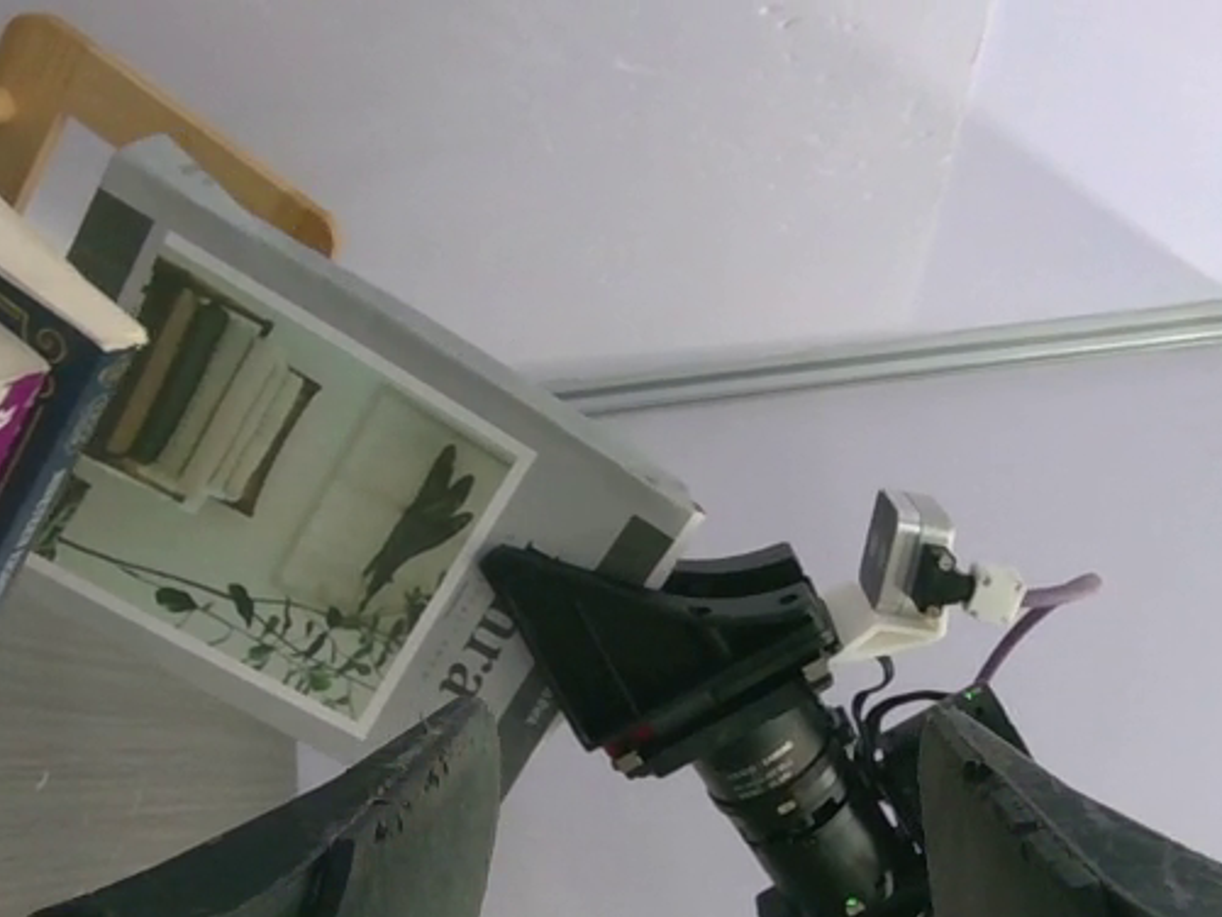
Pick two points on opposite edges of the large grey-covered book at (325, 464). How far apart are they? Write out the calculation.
True size ≈ 16.0 cm
Opposite edges: (183, 680), (424, 316)
Size in the image = √((424 - 183)² + (680 - 316)²) = 437 px
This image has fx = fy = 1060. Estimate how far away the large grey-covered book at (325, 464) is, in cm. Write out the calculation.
Distance = focal length × true size / size in the image = 1060 × 16.0 / 437 = 38.8 cm
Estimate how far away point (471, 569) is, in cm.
38.3
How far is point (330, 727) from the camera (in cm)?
39.2
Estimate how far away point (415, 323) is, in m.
0.364
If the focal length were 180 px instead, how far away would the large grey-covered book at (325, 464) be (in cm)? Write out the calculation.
Distance = focal length × true size / size in the image = 180 × 16.0 / 437 = 6.6 cm
